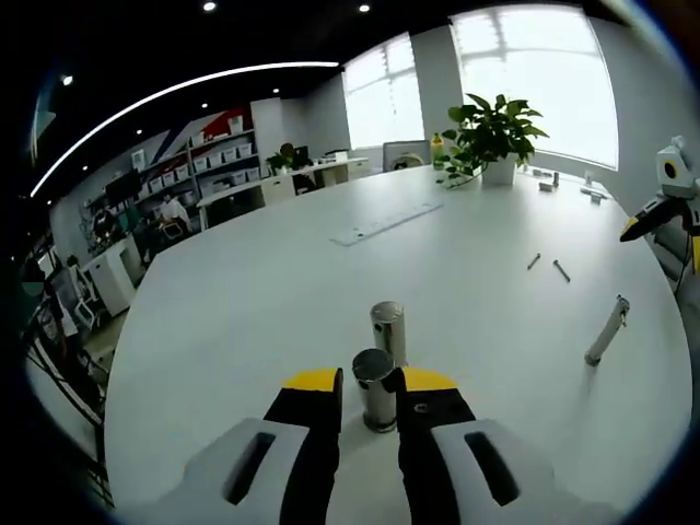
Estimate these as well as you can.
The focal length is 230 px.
The depth of the surface at (295, 362) is 7 inches.
Measured in 3D, the distance from the surface at (470, 130) to the surface at (295, 362) is 33 inches.
In terms of distance to the camera, between the surface at (470, 130) and the surface at (229, 316) the larger belongs to the surface at (470, 130).
From the camera's viewpoint, the farther of the surface at (189, 185) and the surface at (176, 237) is the surface at (189, 185).
The photo places the surface at (345, 89) at a depth of 132 inches.
The camera sees the surface at (555, 269) at a depth of 9 inches.
